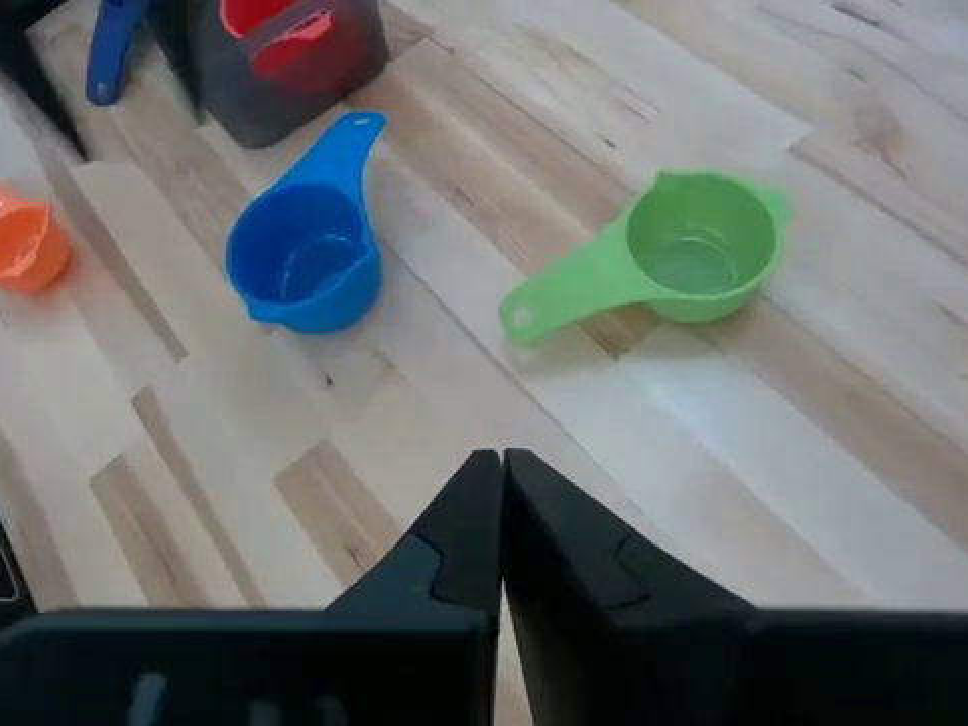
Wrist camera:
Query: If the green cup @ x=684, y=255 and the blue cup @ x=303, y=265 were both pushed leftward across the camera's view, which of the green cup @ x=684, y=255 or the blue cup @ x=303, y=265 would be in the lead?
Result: the blue cup
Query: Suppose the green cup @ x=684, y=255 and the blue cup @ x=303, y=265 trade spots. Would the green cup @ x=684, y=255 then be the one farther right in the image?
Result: no
